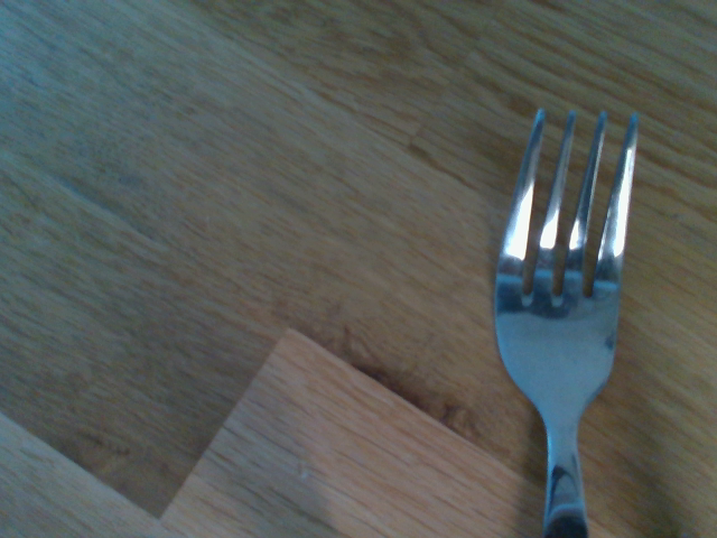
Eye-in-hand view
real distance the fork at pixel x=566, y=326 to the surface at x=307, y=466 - 6.3 cm.
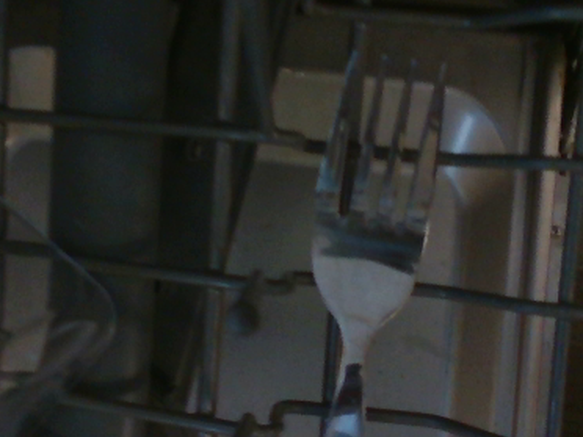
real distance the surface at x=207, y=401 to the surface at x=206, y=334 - 1.5 cm.
